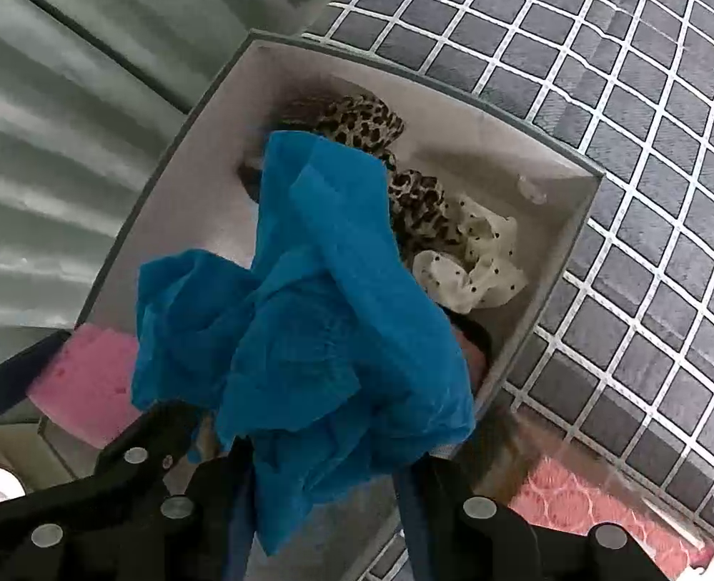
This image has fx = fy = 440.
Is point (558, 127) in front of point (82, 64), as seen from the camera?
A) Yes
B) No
A)

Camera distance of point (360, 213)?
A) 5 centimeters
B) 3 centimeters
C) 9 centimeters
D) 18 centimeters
C)

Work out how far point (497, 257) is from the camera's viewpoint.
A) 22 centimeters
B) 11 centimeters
A)

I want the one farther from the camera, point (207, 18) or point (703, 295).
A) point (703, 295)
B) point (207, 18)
B)

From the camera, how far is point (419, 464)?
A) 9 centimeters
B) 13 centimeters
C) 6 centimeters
A)

